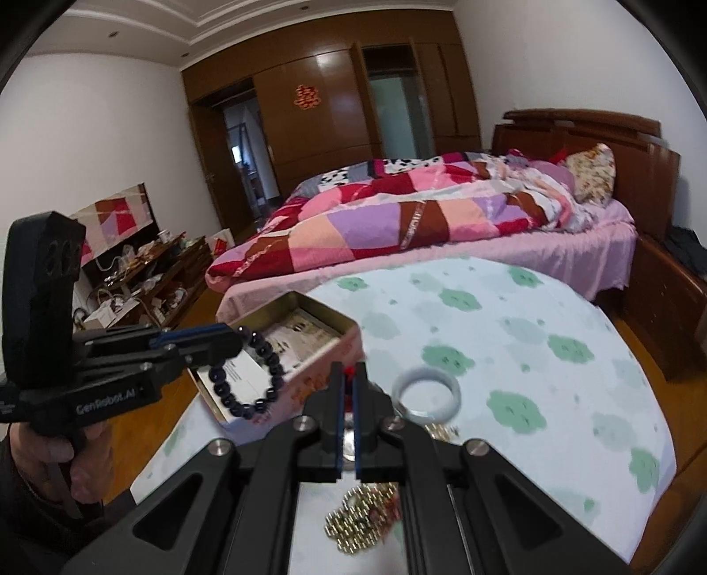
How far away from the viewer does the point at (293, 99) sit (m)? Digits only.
2.502
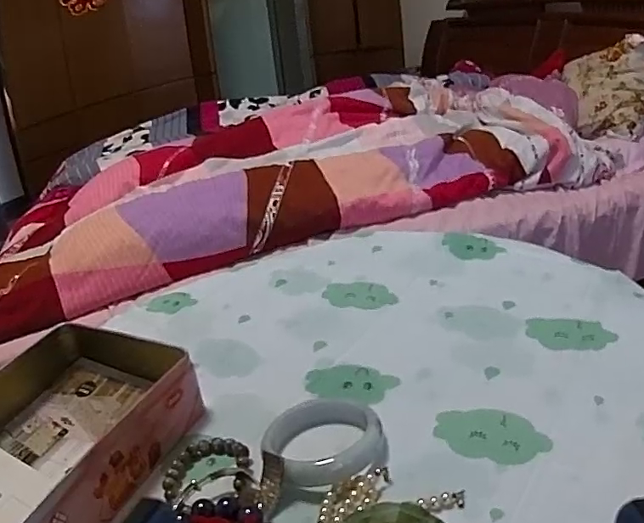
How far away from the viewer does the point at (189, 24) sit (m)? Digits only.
3.001
